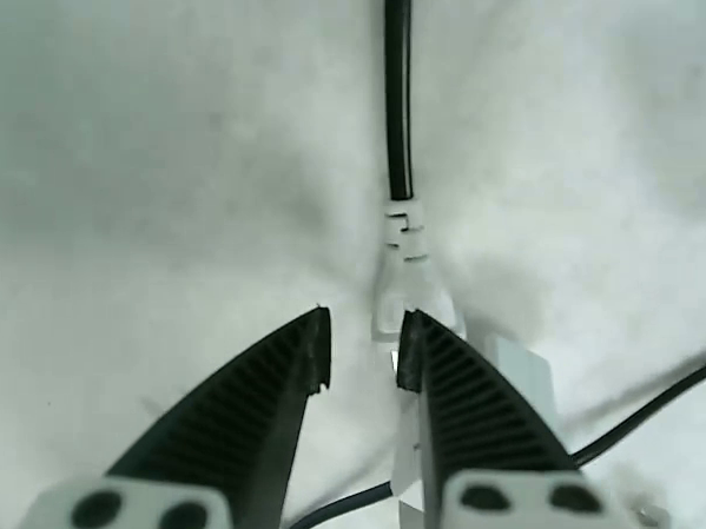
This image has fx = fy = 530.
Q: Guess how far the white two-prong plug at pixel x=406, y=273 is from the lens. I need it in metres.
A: 0.135
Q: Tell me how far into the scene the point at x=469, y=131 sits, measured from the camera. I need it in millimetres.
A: 117
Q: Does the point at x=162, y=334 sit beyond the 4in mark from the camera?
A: Yes
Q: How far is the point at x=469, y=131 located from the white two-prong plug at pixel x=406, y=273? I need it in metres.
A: 0.039
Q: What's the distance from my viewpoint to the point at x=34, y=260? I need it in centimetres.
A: 14.3
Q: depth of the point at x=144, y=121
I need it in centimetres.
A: 12.2
